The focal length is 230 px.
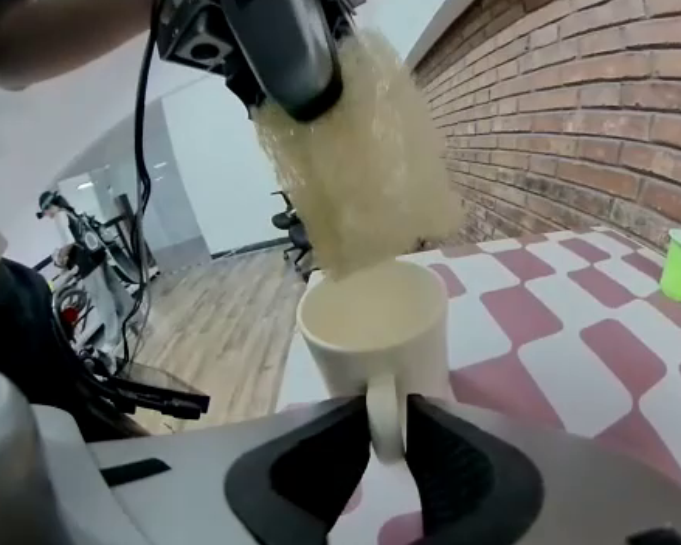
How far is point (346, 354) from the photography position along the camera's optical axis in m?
0.108

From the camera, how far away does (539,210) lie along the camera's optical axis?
1.701ft

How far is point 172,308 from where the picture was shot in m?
2.328

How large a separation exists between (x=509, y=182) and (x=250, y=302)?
6.631 ft

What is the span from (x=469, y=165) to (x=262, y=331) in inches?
63.86

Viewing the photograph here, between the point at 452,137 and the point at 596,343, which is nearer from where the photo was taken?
the point at 596,343

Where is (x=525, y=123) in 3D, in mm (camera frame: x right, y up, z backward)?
(515, 451, -489)

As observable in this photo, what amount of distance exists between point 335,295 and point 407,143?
0.101m

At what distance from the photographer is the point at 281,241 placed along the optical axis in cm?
297.4

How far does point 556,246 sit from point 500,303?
0.201 meters

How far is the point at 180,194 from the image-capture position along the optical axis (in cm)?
283.9

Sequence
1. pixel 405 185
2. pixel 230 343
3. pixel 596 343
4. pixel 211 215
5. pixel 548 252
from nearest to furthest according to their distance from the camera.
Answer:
1. pixel 405 185
2. pixel 596 343
3. pixel 548 252
4. pixel 230 343
5. pixel 211 215

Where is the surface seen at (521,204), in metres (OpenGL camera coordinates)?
(0.567, 0.228, -0.595)

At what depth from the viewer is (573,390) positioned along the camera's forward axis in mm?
109

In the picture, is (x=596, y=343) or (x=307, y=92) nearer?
(x=307, y=92)

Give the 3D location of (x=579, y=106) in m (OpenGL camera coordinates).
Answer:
(0.500, 0.384, -0.289)

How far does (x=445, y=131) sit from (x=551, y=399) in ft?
4.540

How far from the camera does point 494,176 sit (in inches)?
28.71

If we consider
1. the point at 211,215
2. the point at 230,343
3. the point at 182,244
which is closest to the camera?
the point at 230,343

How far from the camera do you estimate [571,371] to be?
4.74 inches

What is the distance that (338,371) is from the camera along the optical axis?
11.4cm

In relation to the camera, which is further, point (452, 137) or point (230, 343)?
point (230, 343)

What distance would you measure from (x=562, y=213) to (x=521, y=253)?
0.347 meters
